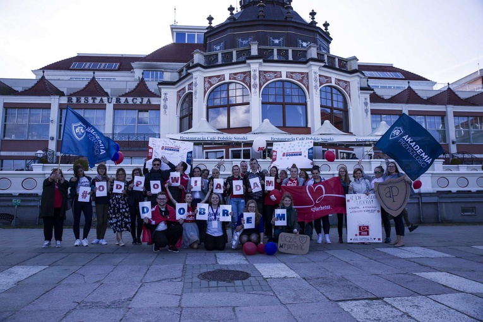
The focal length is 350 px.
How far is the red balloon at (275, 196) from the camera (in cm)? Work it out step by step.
Opposite edges: (275, 189), (275, 203)
Real span: about 37.1 cm
Apparent span = 203 - 189 = 14 px
Distance = focal length * real span / apparent span = 350 * 37.1 / 14 = 927.5 cm
